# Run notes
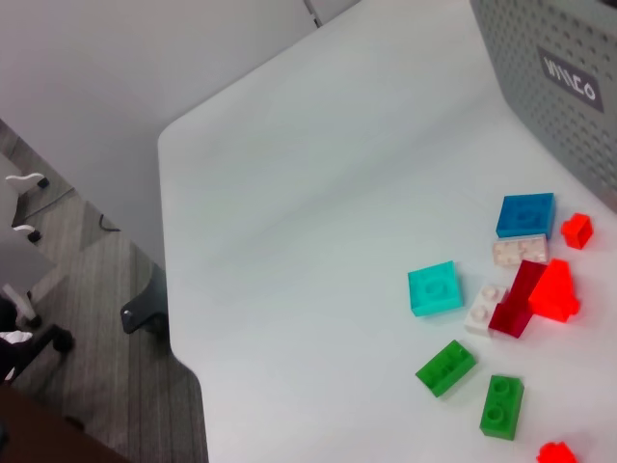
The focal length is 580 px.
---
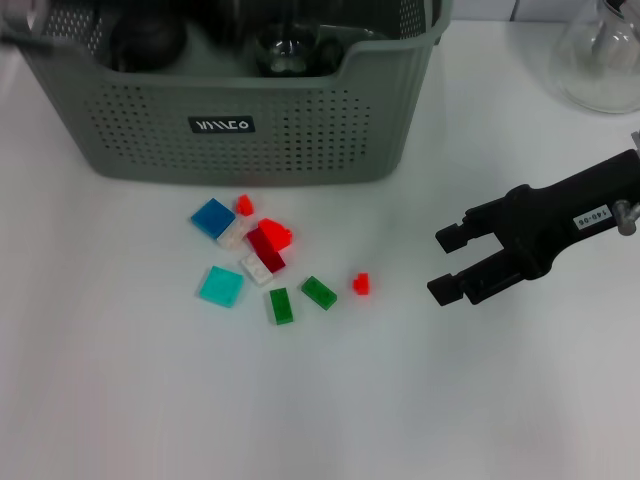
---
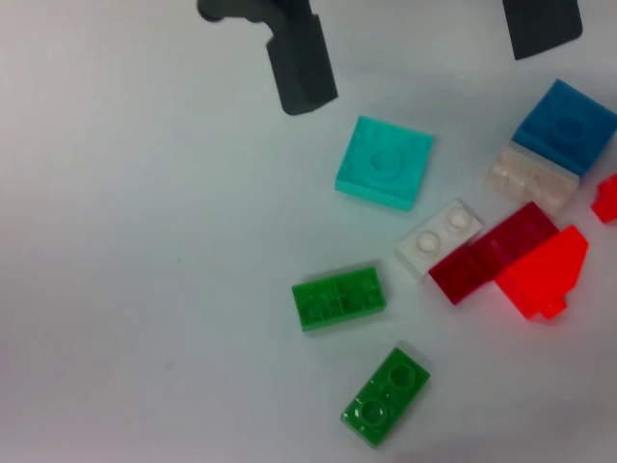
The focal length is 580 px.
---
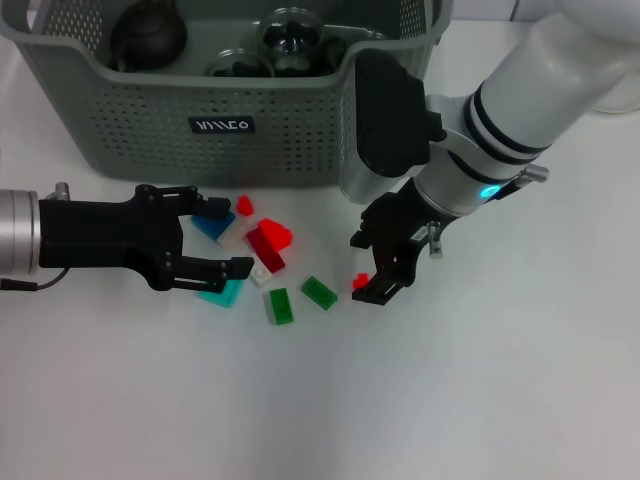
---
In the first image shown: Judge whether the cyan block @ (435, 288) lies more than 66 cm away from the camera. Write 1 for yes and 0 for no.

0

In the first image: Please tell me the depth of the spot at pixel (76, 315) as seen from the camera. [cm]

Estimated at 187 cm.

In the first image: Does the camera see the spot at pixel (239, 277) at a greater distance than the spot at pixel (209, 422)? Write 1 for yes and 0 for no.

1

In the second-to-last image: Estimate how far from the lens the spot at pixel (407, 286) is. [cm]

Close to 22 cm.

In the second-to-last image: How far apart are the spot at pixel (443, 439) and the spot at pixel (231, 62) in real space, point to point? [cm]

Estimated: 18 cm.

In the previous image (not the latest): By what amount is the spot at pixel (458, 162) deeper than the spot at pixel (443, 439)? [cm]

by 4 cm

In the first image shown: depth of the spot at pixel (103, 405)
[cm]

Around 155 cm.

